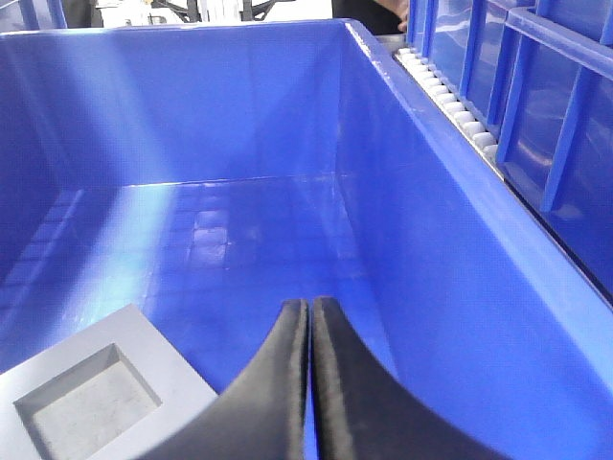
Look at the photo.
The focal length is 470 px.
Along where the gripper points, the separation between its tips and the blue bin at (421, 220) is 0.141 m.
In this image, the blue bin at (421, 220) sits on the gripper's right.
